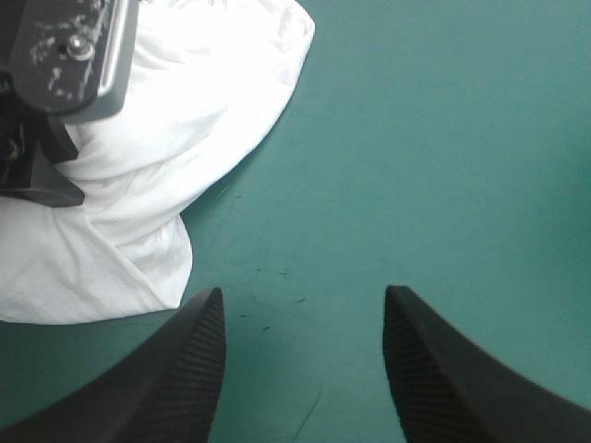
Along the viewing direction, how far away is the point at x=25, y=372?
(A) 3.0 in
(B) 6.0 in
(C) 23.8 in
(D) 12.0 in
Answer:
D
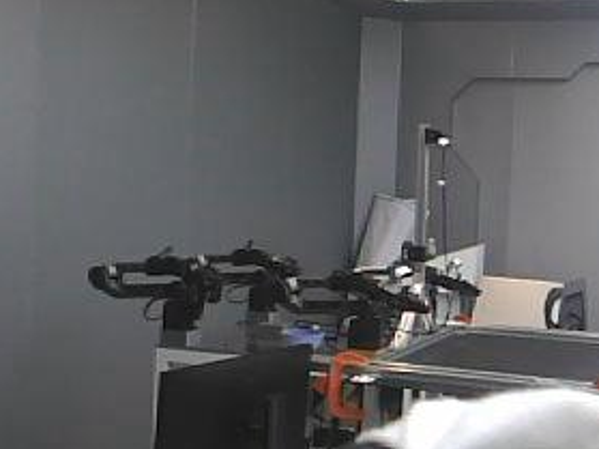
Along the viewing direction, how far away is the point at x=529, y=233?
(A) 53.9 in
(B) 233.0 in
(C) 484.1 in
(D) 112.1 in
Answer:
B
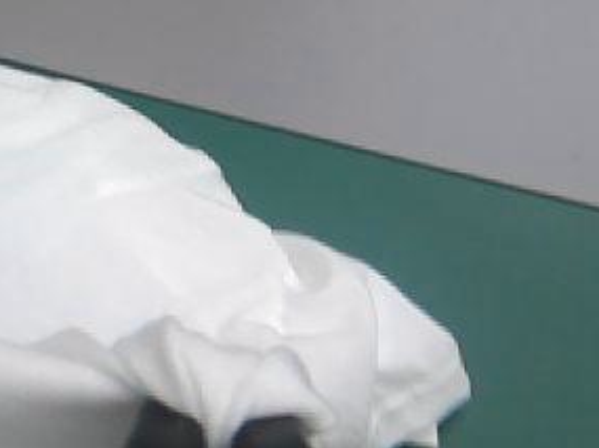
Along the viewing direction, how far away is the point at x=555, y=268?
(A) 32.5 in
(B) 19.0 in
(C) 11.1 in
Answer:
B
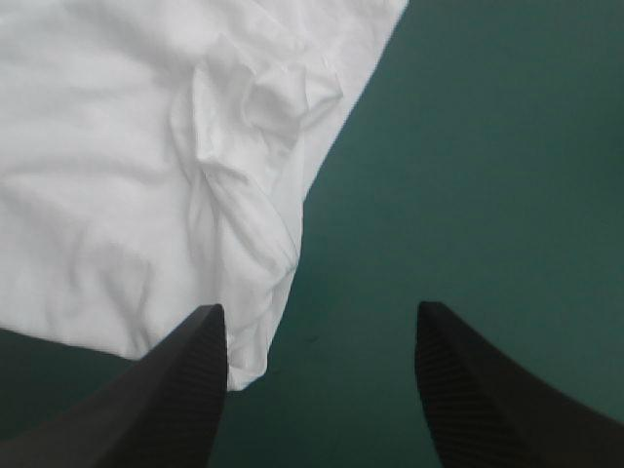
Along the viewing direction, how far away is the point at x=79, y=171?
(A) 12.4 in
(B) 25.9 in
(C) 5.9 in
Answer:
A
